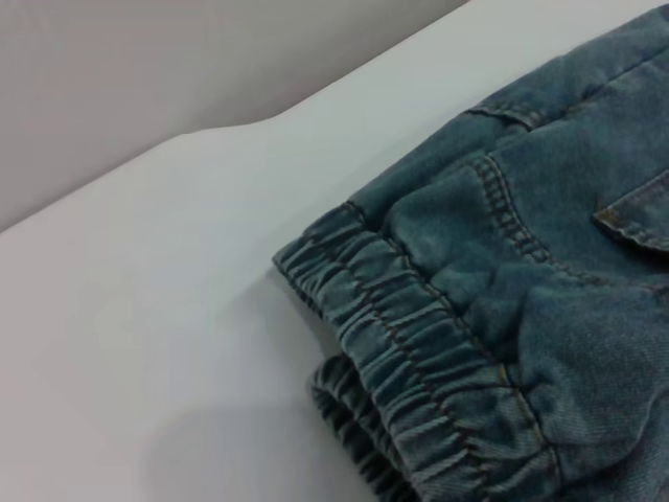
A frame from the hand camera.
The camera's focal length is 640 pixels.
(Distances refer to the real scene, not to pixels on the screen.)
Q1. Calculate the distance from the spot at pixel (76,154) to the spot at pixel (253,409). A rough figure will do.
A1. 16 cm

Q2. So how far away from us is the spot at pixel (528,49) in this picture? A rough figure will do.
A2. 39 cm

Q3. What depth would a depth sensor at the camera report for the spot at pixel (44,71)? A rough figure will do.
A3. 29 cm

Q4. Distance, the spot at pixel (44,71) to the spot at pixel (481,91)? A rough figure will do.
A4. 23 cm

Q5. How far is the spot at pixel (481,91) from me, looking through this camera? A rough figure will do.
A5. 37 cm

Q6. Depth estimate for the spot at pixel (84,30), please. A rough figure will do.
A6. 28 cm

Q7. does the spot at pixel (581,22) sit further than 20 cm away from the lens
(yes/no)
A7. yes

